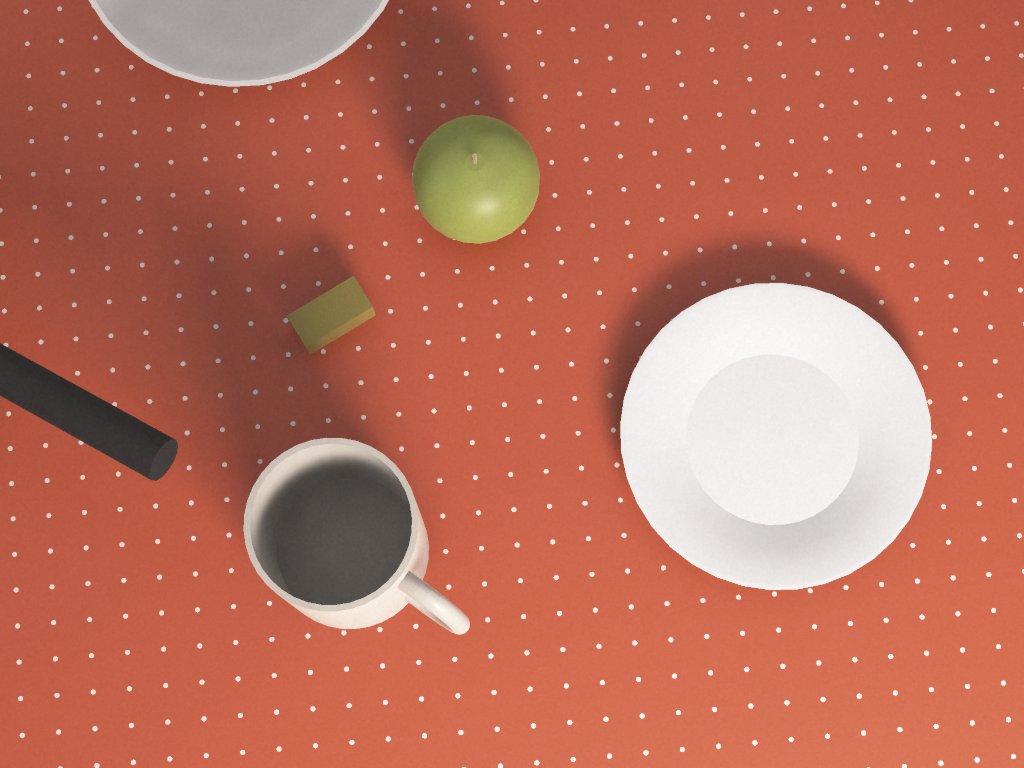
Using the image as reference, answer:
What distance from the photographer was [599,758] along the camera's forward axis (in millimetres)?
1020

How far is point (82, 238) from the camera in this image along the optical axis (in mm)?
1074

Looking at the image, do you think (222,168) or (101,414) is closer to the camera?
(101,414)

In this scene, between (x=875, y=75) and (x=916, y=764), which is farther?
(x=875, y=75)

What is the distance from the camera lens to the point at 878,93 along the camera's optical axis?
1088 mm

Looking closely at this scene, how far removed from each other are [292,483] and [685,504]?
0.203 metres

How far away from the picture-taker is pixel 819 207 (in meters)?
1.076

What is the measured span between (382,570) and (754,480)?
199mm

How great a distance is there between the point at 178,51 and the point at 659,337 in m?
0.299

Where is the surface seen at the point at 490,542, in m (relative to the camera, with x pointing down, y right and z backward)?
(0.083, -0.011, -1.042)

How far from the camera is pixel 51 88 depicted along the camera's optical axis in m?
1.090

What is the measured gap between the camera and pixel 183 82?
109.0cm

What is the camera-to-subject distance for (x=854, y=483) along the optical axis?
1041 mm

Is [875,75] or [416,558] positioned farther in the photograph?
[875,75]

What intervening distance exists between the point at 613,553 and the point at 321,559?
15.2 centimetres

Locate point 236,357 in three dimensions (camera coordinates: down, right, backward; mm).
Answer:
(-14, -146, -1061)

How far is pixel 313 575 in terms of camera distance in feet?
3.394
